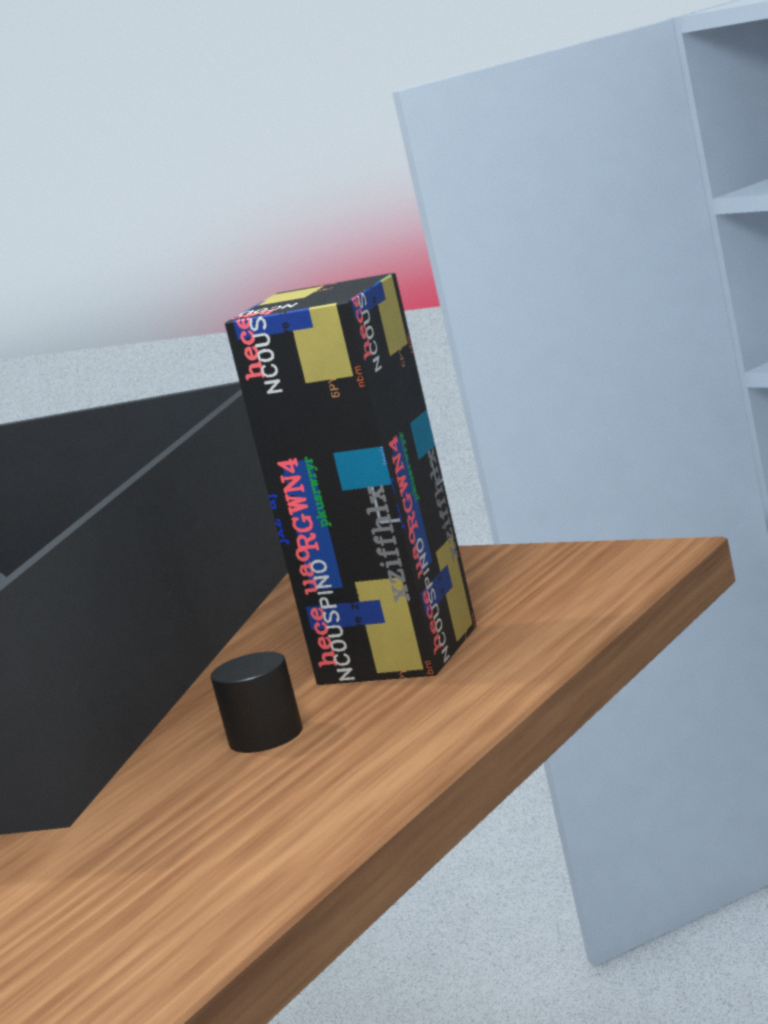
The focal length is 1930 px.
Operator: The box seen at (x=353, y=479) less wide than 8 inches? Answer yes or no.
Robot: yes
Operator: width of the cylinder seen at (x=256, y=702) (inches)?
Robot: The cylinder seen at (x=256, y=702) measures 1.4 inches across.
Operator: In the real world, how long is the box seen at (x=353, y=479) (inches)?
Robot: From one end to the other, the box seen at (x=353, y=479) is roughly 8.2 inches.
